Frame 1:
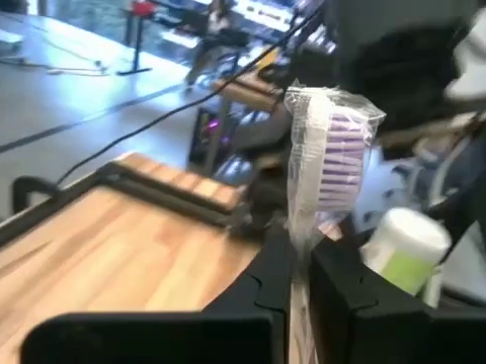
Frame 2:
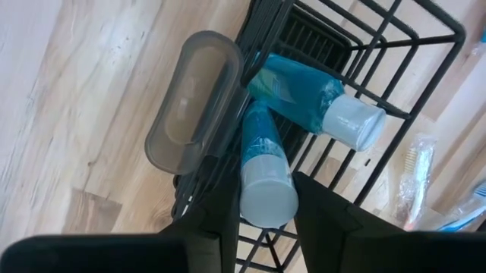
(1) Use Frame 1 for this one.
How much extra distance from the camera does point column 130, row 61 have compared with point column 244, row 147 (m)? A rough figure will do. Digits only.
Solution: 4.50
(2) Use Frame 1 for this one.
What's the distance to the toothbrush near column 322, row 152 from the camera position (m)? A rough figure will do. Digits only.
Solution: 0.09
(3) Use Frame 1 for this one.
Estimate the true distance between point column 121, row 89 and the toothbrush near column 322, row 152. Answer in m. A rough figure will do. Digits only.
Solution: 4.31
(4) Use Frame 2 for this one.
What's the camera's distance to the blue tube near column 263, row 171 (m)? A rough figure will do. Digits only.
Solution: 0.09
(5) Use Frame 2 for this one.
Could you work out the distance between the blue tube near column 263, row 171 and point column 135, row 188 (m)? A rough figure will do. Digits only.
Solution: 0.15
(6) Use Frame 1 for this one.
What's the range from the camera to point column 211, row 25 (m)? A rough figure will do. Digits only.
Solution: 3.99
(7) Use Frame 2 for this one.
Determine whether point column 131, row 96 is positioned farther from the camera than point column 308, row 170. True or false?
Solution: false
